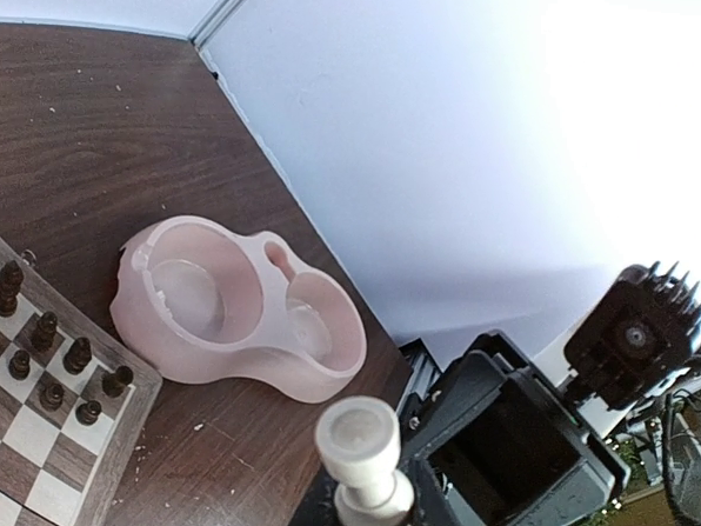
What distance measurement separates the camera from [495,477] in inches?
6.05

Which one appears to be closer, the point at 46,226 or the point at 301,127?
the point at 46,226

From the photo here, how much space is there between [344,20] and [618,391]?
0.640 m

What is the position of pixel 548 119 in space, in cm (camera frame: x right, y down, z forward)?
(28.6, -21.1, 50.2)

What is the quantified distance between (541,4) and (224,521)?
729mm

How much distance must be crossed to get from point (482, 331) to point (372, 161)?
0.339 meters

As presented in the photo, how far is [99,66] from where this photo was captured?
40.2cm

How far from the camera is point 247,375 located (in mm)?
375

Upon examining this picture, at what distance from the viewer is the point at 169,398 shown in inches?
11.86

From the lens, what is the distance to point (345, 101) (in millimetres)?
609

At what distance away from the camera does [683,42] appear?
373 millimetres

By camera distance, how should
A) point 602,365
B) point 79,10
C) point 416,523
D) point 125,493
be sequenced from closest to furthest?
point 416,523, point 602,365, point 125,493, point 79,10

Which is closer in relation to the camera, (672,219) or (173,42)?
(672,219)

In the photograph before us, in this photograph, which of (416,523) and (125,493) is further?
(125,493)

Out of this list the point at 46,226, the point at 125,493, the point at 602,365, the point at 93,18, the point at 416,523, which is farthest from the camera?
the point at 93,18

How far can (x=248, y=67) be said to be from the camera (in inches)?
25.68

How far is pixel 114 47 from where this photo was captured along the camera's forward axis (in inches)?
17.24

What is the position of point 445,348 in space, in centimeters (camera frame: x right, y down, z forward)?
(16.8, 15.3, 68.0)

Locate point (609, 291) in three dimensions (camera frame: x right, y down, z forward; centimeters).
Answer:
(8.8, 0.9, 11.5)

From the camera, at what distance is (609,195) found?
1.635 ft

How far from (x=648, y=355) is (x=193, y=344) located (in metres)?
0.296

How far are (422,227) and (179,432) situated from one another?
46.8 cm

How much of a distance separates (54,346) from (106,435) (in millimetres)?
72
